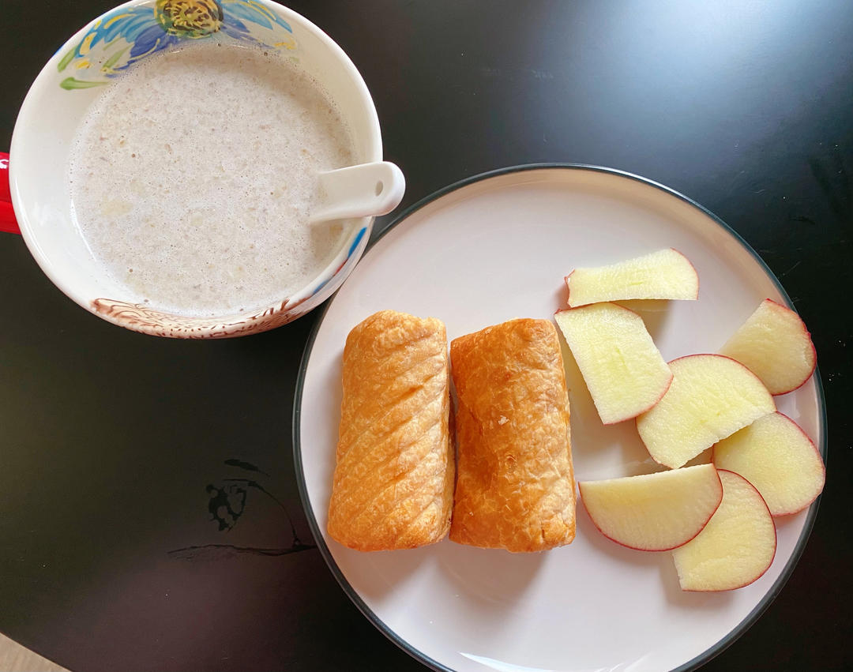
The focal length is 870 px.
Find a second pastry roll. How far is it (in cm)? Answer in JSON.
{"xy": [512, 438], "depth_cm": 37.4}
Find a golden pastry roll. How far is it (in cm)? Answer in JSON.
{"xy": [394, 437], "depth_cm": 36.9}
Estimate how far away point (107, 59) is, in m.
0.34
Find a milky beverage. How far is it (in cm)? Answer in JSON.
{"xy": [207, 178], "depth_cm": 33.9}
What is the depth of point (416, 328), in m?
0.38
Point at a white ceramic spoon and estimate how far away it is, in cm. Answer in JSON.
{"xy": [359, 191], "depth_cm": 31.3}
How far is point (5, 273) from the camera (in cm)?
42.4
